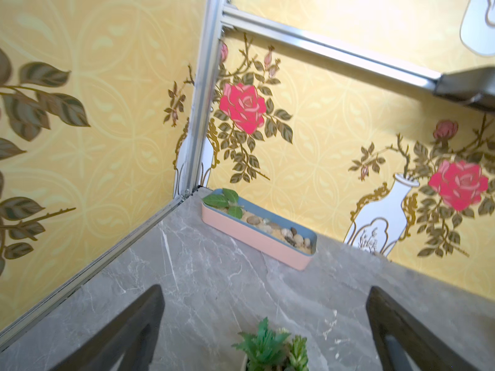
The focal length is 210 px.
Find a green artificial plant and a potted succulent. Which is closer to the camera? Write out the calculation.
Green artificial plant: pixel (220, 201), depth ≈ 47.7 cm
Potted succulent: pixel (273, 353), depth ≈ 22.1 cm
Comparison: 22.1 < 47.7
Answer: potted succulent
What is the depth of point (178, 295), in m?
0.310
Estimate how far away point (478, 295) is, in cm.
53.7
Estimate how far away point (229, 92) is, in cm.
53.5
